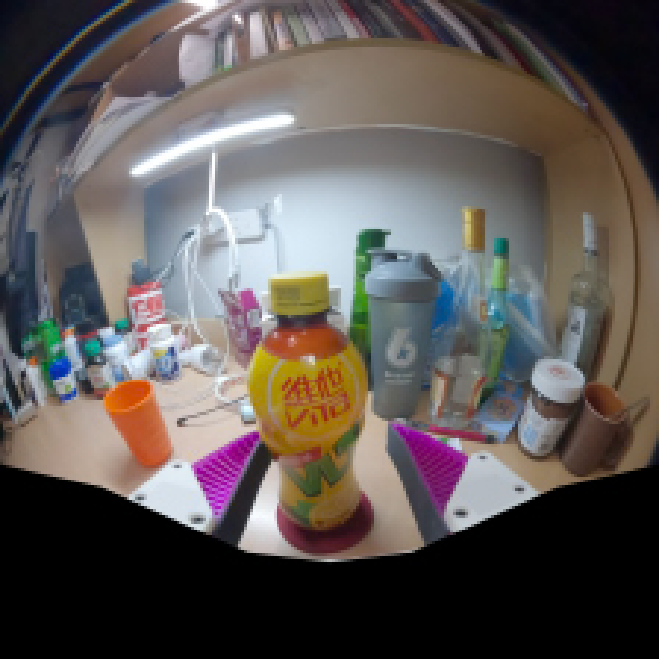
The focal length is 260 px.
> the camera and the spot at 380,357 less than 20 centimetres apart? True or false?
false
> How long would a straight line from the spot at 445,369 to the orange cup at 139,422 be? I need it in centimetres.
My estimate is 35.6 centimetres.
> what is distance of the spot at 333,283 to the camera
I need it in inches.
Depth: 23.5 inches.
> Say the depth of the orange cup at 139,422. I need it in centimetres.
That's 20.5 centimetres.
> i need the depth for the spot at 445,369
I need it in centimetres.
It's 28.2 centimetres away.
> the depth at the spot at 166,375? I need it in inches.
Around 16.3 inches.
